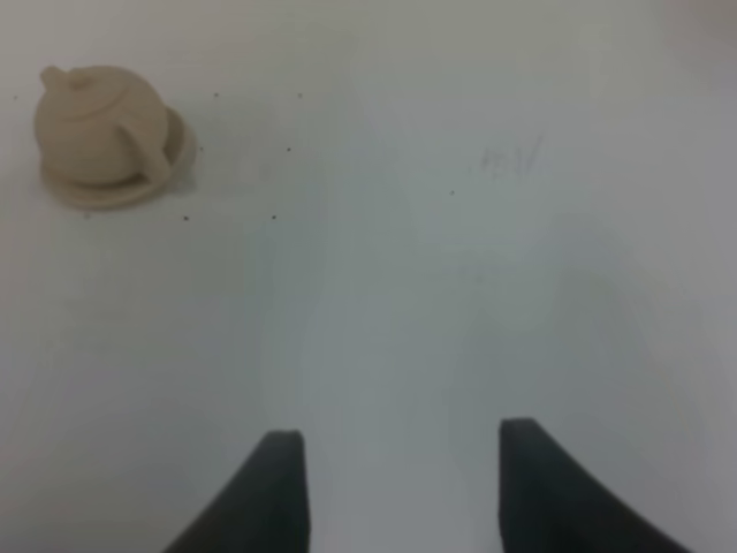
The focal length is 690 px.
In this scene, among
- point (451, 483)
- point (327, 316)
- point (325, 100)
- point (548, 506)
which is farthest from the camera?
point (325, 100)

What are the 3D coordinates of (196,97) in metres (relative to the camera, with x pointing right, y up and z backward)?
(-0.141, 0.151, -0.576)

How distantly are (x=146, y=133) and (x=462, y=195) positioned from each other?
0.22 m

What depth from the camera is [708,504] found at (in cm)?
34.2

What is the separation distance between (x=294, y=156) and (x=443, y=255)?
0.15 m

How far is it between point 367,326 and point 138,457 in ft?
0.48

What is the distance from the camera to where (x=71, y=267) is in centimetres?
47.0

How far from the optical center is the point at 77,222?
498 millimetres

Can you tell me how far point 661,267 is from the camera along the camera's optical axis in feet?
1.40

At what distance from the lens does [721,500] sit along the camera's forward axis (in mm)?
342

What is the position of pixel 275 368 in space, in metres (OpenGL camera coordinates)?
(-0.054, -0.051, -0.409)

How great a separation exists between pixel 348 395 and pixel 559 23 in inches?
15.25

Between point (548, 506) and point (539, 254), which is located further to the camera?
point (539, 254)

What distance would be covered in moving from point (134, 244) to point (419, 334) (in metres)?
0.21

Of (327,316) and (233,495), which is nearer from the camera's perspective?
(233,495)

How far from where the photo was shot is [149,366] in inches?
16.41

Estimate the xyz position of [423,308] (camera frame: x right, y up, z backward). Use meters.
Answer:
(0.035, -0.017, -0.426)

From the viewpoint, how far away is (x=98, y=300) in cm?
45.1

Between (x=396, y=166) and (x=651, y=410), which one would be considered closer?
(x=651, y=410)

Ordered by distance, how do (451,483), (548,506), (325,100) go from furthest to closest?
(325,100) > (451,483) > (548,506)

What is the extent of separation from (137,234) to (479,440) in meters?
0.28

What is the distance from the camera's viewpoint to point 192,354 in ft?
1.38

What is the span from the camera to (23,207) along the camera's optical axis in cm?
51.0
